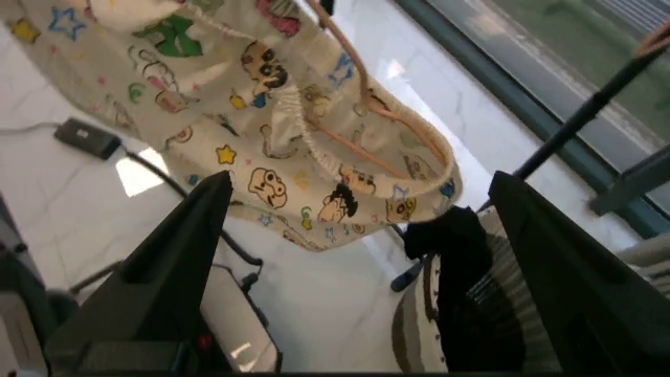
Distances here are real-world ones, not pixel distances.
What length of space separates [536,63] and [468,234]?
103.1 centimetres

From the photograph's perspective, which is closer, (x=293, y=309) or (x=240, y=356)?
(x=240, y=356)

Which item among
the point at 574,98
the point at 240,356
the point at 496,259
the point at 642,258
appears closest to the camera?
the point at 240,356

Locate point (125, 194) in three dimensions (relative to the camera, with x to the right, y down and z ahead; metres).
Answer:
(-0.721, 0.024, 1.162)

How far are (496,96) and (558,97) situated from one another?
22.8 cm

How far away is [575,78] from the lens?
1.227 meters

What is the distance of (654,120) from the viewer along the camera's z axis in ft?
3.560

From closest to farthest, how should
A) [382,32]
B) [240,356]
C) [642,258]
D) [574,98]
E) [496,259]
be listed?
[240,356], [496,259], [642,258], [574,98], [382,32]

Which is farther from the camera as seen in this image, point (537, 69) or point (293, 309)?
point (537, 69)

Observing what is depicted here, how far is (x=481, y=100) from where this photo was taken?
1449 millimetres

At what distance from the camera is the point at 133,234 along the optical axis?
110.0cm

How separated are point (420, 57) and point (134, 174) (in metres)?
1.278

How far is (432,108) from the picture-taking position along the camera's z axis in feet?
4.647

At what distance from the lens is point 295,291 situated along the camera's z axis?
3.469ft

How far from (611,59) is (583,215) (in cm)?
53.4

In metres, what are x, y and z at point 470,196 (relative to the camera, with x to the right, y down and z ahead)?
(0.497, 0.033, 1.238)

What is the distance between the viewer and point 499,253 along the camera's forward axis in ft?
2.923

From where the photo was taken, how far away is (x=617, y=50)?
1.080 metres

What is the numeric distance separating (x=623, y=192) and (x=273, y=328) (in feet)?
3.972

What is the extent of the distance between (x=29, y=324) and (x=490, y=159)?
1361 mm

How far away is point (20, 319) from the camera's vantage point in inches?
12.82

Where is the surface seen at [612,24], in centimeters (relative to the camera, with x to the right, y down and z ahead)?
(87.3, -50.9, 105.4)
